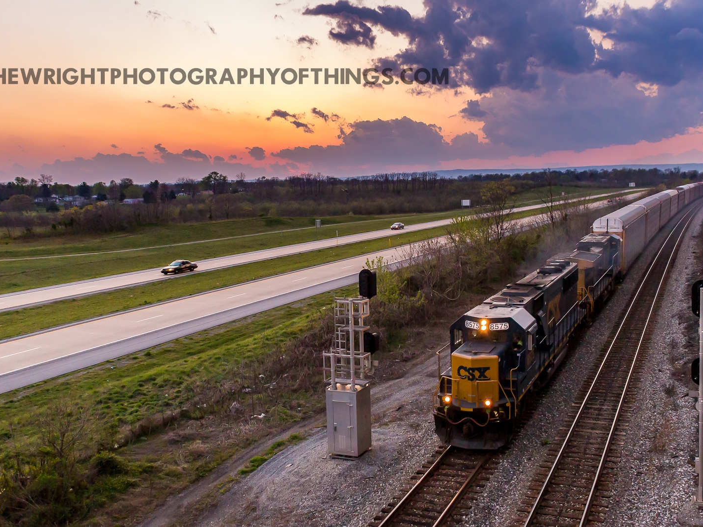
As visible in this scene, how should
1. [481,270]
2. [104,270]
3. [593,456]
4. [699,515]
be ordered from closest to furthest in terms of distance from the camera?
[699,515]
[593,456]
[481,270]
[104,270]

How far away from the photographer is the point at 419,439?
50.1ft

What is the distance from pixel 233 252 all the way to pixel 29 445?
51.1 meters

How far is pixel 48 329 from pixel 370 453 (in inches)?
1046

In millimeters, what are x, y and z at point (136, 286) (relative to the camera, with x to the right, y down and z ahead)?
(-19303, 2047, 46259)

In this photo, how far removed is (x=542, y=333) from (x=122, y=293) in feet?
121

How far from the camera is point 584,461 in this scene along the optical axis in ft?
43.9

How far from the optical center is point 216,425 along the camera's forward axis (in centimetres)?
1861

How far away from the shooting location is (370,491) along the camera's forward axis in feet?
41.3

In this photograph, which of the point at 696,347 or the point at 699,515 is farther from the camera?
the point at 696,347

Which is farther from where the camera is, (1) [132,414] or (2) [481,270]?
(2) [481,270]

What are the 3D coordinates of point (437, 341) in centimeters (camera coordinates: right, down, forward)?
(472, 424, 2780)

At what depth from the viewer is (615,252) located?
109 feet

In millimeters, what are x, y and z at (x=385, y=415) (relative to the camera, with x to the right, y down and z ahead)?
(1185, 5352, 17947)

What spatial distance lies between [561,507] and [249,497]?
24.9 feet

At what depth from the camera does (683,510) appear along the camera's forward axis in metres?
10.9

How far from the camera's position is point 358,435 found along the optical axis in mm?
14342

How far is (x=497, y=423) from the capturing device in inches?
543

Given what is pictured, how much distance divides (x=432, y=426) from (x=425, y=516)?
480 cm

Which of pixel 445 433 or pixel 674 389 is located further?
pixel 674 389

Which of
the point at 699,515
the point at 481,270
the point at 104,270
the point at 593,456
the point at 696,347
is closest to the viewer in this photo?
the point at 699,515

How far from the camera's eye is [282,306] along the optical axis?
36360 millimetres

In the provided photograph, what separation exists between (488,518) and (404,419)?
20.3 feet
